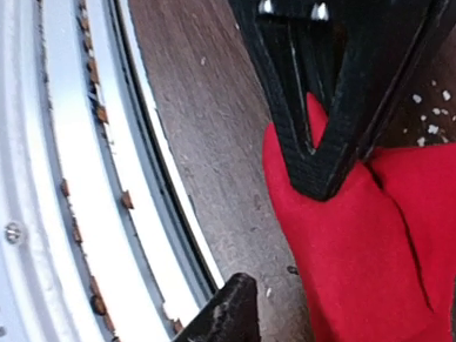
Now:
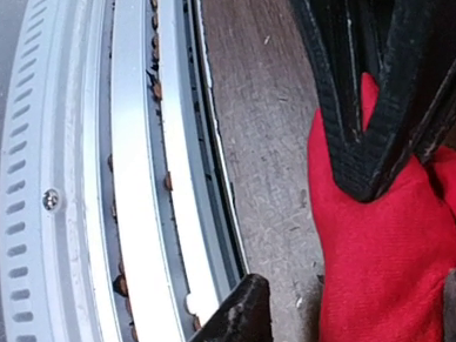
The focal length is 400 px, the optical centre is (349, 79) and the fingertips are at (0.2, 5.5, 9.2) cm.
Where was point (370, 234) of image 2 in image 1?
[337, 226]
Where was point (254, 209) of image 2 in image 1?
[215, 217]
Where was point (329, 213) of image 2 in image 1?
[294, 213]
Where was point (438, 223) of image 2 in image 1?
[387, 210]
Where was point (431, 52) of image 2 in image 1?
[377, 81]
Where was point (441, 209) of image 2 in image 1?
[385, 198]
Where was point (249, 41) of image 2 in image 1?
[186, 63]
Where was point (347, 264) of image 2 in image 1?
[325, 253]
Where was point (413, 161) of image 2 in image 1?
[357, 163]
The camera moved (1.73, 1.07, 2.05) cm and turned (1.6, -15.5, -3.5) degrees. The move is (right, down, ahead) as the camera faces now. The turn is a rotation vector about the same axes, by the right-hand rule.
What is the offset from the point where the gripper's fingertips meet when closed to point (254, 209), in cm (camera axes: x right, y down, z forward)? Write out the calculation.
In image 1: (215, 217)
Lens distortion: too large to triangulate
Estimated depth ≈ 13.2 cm
Right of the camera ≈ -3.3 cm
Down from the camera ≈ 4.6 cm
From the fingertips = (right, down, depth) − fingertips = (-3.3, 4.6, 13.2) − (0.2, 5.5, 9.2) = (-3.5, -0.9, 4.0) cm
Between the fingers? no
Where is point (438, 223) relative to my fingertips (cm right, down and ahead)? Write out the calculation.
In image 1: (387, 210)
Lens distortion: too large to triangulate
Estimated depth ≈ 10.0 cm
Right of the camera ≈ 2.4 cm
Down from the camera ≈ 3.8 cm
From the fingertips = (right, down, depth) − fingertips = (2.4, 3.8, 10.0) − (0.2, 5.5, 9.2) = (2.2, -1.7, 0.8) cm
Between the fingers? maybe
